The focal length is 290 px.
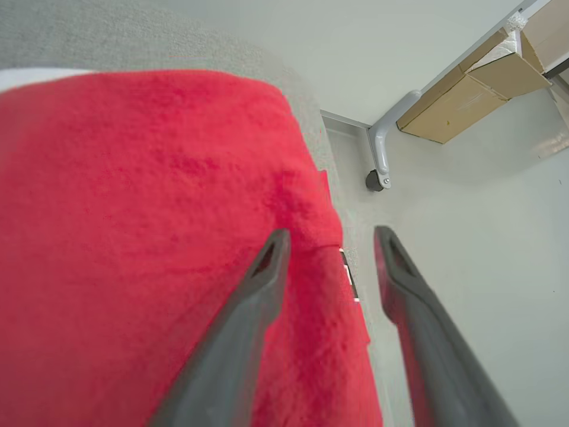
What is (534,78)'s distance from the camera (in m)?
0.907

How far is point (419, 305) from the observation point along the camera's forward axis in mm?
72

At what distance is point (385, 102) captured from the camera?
31.81 inches

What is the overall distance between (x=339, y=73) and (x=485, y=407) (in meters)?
0.749

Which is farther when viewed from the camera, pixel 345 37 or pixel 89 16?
pixel 345 37

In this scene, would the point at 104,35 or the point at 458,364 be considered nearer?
the point at 458,364

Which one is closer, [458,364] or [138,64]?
[458,364]

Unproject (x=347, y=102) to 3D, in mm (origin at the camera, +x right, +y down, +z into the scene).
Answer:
(176, -307, 791)

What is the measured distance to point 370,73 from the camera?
2.293ft

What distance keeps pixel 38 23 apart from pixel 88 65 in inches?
1.59

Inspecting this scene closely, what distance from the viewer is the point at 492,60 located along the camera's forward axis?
0.823 metres

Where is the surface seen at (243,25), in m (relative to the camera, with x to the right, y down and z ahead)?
(-0.076, -0.356, 0.558)

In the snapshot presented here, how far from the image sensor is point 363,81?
2.361ft

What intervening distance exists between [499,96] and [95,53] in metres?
1.253

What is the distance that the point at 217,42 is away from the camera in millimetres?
286

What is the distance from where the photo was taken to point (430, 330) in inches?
2.54

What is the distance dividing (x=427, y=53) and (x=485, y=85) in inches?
17.38

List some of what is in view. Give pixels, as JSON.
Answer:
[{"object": "castor leg", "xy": [377, 160]}, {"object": "red garment", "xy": [118, 238]}]
